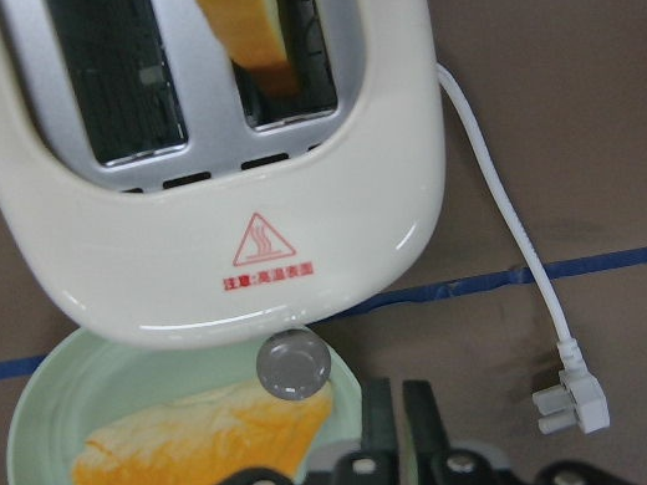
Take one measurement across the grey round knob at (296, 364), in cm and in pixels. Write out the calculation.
Real size ≈ 2.4 cm
Edge pixels: (256, 364), (330, 364)
Size in the image = 330 − 256 = 74 px
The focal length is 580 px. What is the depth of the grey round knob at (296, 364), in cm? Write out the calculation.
Depth = focal length × real size / size in the image = 580 × 2.4 / 74 = 18.8 cm
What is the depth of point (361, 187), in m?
0.161
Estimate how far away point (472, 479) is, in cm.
10.8
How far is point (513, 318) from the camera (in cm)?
33.9
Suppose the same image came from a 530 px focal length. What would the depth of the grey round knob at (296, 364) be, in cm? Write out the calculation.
Depth = focal length × real size / size in the image = 530 × 2.4 / 74 = 17.2 cm
